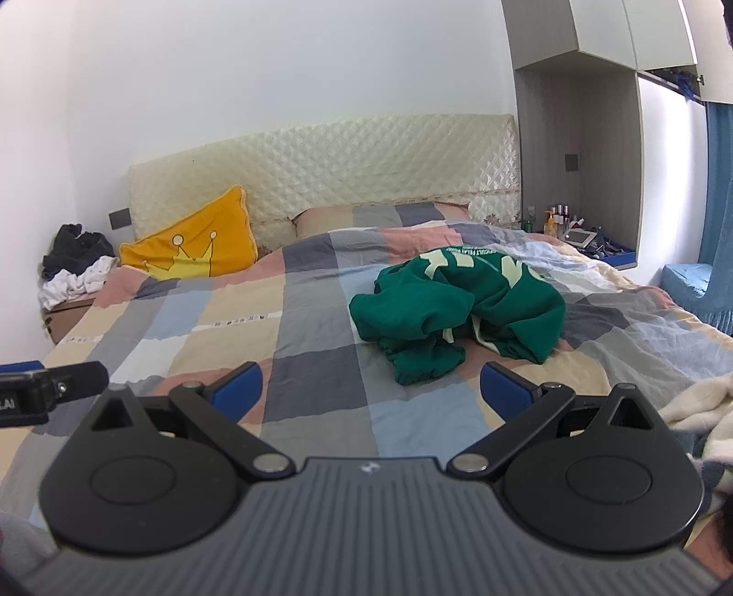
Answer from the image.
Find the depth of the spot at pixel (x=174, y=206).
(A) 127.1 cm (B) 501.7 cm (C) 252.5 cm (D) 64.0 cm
(A) 127.1 cm
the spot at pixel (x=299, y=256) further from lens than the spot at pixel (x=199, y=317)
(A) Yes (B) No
(A) Yes
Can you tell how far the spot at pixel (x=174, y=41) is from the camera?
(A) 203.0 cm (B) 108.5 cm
(B) 108.5 cm
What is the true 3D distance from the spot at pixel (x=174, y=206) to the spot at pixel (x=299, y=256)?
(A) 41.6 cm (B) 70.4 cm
(B) 70.4 cm
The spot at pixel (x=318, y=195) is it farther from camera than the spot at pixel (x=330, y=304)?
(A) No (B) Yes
(B) Yes
